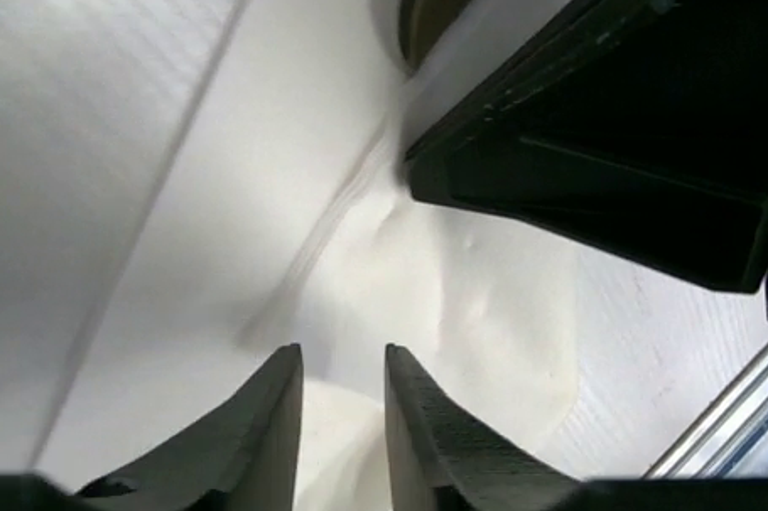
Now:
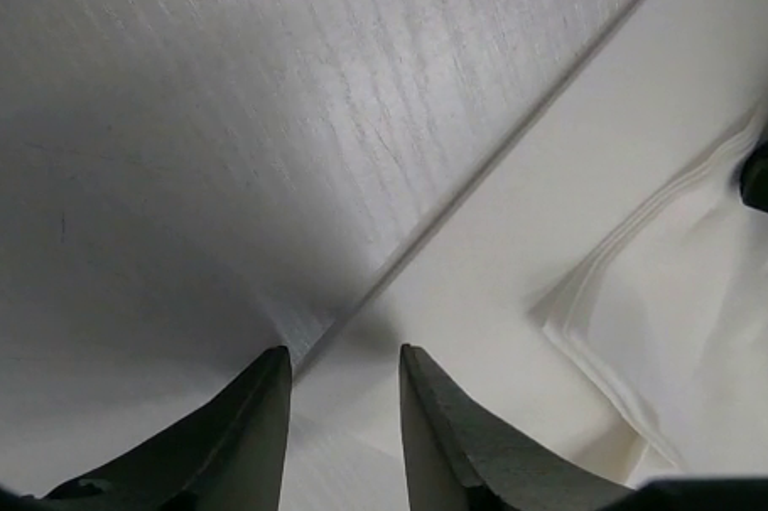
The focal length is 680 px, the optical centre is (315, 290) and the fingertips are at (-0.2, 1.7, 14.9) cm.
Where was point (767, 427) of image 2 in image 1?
[530, 379]
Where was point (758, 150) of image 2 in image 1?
[407, 153]
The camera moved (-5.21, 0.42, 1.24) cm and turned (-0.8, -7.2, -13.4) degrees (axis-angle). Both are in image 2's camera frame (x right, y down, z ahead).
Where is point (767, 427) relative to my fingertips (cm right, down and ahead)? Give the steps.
In image 1: (530, 379)
Lens distortion: small
Without the rotation = (530, 379) rotated by (0.8, 7.2, 13.4) degrees = (600, 433)
Disparity in x = 600 - 767 = -167 px
Pixels from centre = 600 - 315 = 285 px
Depth = (focal length * move right - pixels from centre * move ahead) / disparity = (680 * (-5.21) - 285 * 1.24) / (-167) = (-3542.8 - 353.4) / (-167) = -3896.2 / (-167) = 23.3 cm
Right of the camera: about 16.0 cm
Down from the camera: about 4.8 cm
From the fingertips = (right, down, depth) - fingertips = (16.0, 4.8, 23.3) - (-0.2, 1.7, 14.9) = (16.2, 3.1, 8.4) cm
Would closing now pinch that exact spot? no
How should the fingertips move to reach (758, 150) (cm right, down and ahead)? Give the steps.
In image 1: (407, 153)
Lens distortion: small
Without the rotation = (407, 153) rotated by (0.8, 7.2, 13.4) degrees = (527, 175)
Disparity in x = 527 - 758 = -231 px
Pixels from centre = 527 - 315 = 212 px
Depth = (focal length * move right - pixels from centre * move ahead) / disparity = (680 * (-5.21) - 212 * 1.24) / (-231) = (-3542.8 - 262.88) / (-231) = -3805.68 / (-231) = 16.5 cm
Right of the camera: about 11.2 cm
Down from the camera: about -3.5 cm
From the fingertips = (right, down, depth) - fingertips = (11.2, -3.5, 16.5) - (-0.2, 1.7, 14.9) = (11.4, -5.2, 1.6) cm
Would closing now pinch that exact spot? no
